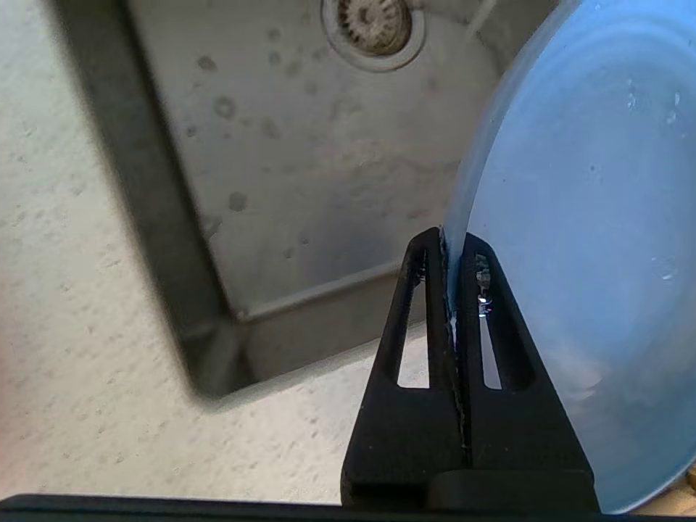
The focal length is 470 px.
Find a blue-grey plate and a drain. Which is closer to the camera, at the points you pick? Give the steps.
Blue-grey plate: at (636, 185), depth ≈ 19.3 cm
Drain: at (375, 27), depth ≈ 50.9 cm
Compare the depths: 19.3 < 50.9
Closer: blue-grey plate
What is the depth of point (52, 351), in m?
0.252
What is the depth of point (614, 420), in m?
0.203
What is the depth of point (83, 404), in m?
0.257
